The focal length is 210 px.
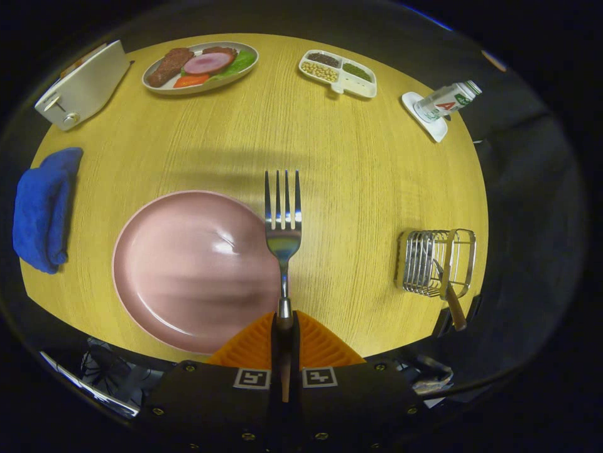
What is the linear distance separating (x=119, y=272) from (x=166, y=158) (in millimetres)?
168

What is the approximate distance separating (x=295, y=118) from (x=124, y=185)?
0.26 meters

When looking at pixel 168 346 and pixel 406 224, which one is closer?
pixel 168 346

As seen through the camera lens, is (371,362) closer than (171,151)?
Yes

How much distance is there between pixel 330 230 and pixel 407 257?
126mm

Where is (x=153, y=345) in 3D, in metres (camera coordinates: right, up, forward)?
(-0.195, -0.182, 0.175)

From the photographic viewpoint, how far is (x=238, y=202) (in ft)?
0.65

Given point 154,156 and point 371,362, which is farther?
point 154,156

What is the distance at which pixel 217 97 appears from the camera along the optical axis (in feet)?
0.75

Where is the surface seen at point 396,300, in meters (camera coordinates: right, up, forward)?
(0.156, -0.134, 0.289)

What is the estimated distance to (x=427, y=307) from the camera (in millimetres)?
315

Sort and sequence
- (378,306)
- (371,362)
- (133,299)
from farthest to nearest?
(378,306) > (133,299) > (371,362)

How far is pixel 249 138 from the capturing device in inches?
9.43

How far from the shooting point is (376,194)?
28.6 cm

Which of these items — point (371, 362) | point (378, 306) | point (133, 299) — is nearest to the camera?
point (371, 362)

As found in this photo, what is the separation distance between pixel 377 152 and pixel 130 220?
0.35 m

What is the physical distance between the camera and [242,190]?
0.762ft

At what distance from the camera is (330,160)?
268mm

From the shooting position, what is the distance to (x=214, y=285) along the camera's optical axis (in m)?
0.21

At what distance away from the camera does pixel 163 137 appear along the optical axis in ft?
0.67

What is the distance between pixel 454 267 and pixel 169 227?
505 millimetres

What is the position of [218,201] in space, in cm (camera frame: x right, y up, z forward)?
(-8.6, 3.0, 20.1)

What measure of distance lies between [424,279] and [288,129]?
0.30 m
